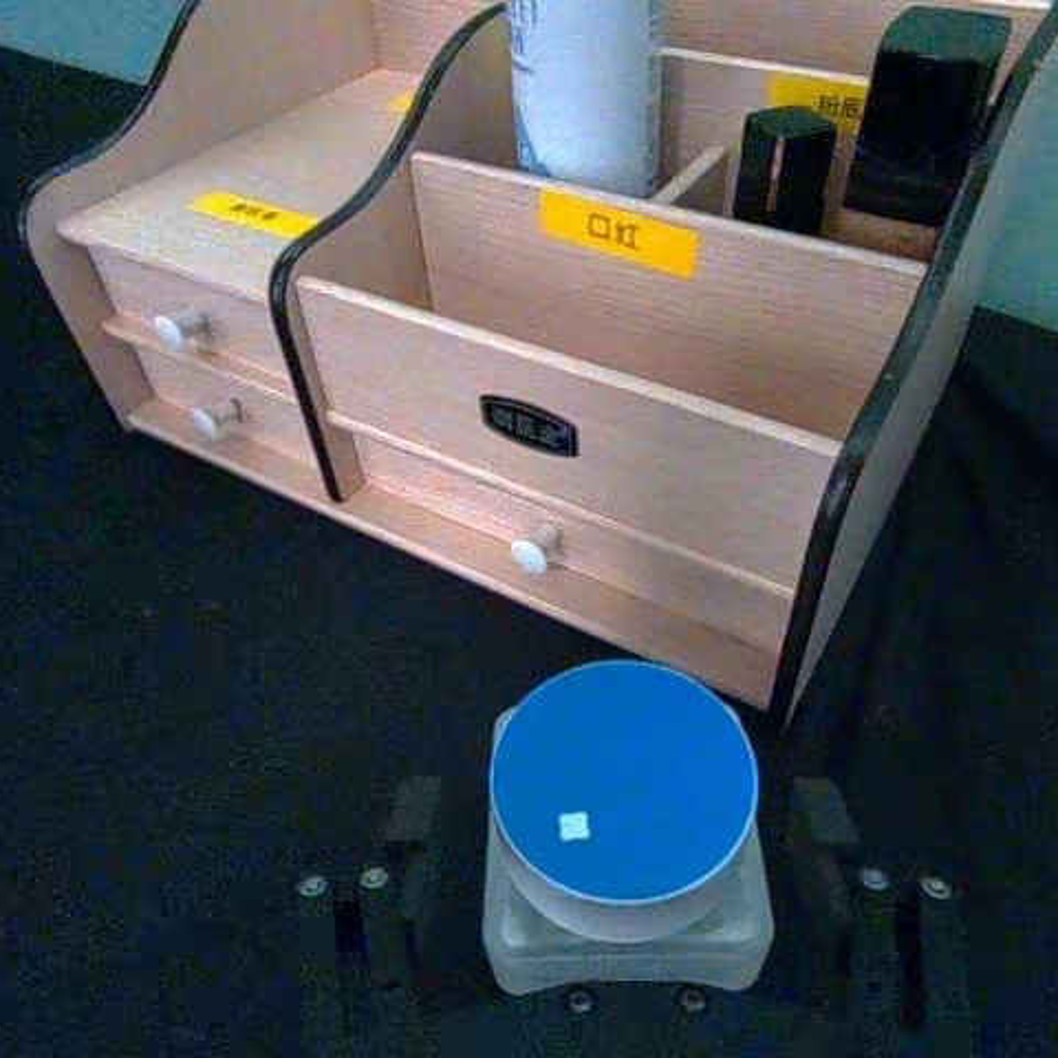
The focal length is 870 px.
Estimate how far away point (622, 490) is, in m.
0.229
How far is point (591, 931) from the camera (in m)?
0.160
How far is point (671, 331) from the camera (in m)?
0.259
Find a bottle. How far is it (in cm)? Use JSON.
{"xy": [585, 54], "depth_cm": 23.4}
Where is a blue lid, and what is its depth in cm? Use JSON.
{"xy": [622, 781], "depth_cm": 16.7}
